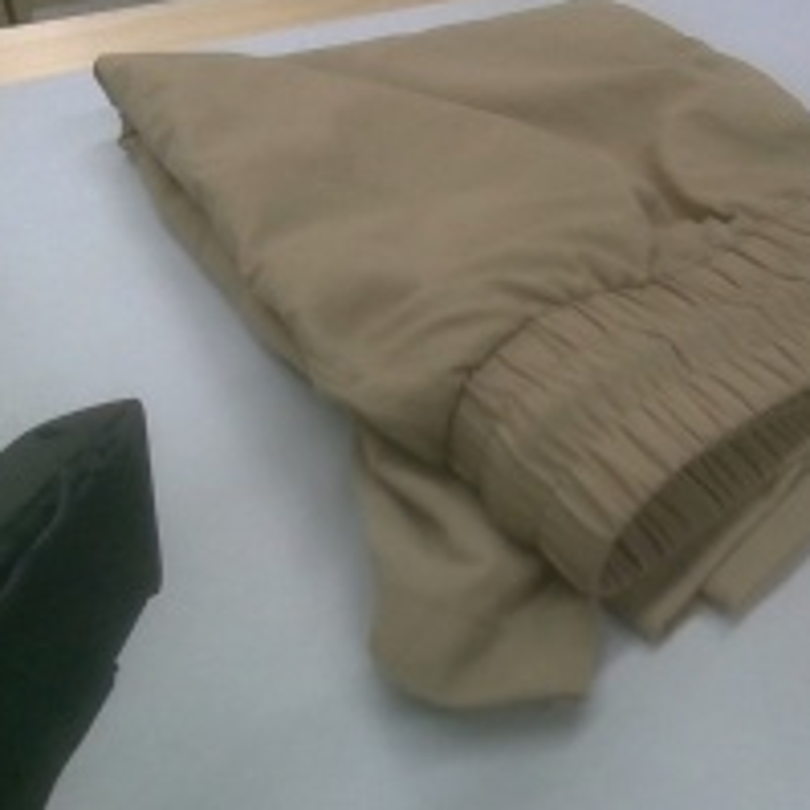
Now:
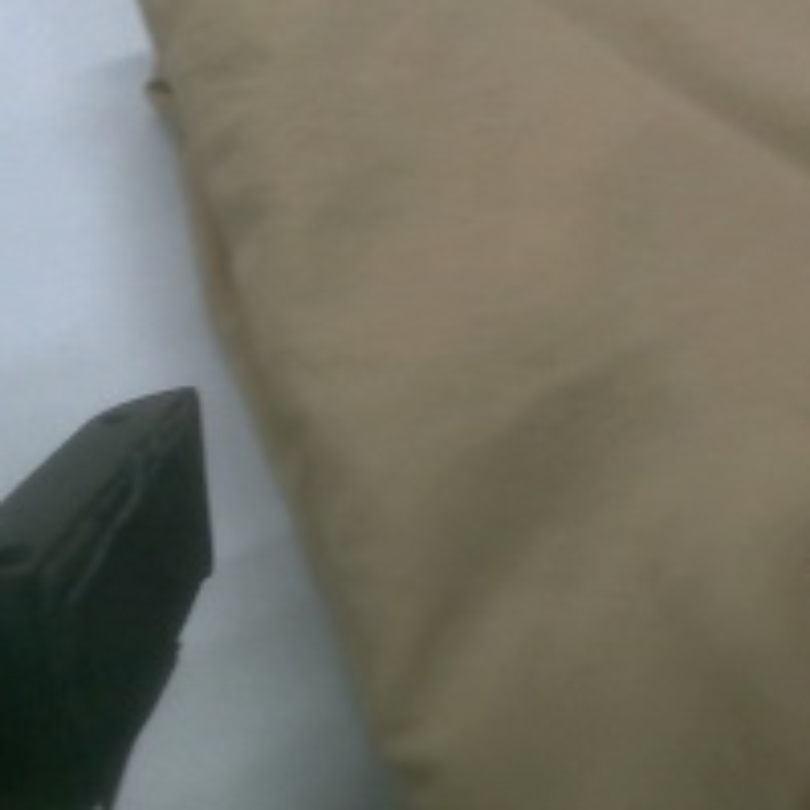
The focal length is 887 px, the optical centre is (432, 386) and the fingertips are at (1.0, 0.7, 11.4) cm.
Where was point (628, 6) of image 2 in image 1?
[369, 65]
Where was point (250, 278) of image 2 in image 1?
[193, 189]
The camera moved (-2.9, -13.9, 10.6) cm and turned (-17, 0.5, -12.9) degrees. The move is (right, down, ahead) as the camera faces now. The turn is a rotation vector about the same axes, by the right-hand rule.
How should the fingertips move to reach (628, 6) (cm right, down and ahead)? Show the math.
Same point in image 1: (369, 65)
Lens distortion: small
With the camera's turn undone = (369, 65) rotated by (17, -0.5, 12.9) degrees = (469, -286)
Shift in y = -286 - 6 = -292 px
Pixels from centre = -286 - 386 = -672 px
Depth = (focal length * move down - pixels from centre * move ahead) / shift = (887 * (-13.9) - (-672) * 10.6) / (-292) = (-12329.3 - (-7123.2)) / (-292) = -5206.1 / (-292) = 17.8 cm
Right of the camera = (x - centre x) * depth / focal length = (628 - 432) * 17.8 / 887 = 3.9 cm
Down from the camera = (y - centre y) * depth / focal length = (6 - 386) * 17.8 / 887 = -7.6 cm
Offset = (right, down, depth) - fingertips = (3.9, -7.6, 17.8) - (1.0, 0.7, 11.4) = (2.9, -8.3, 6.4) cm
Between the fingers? no
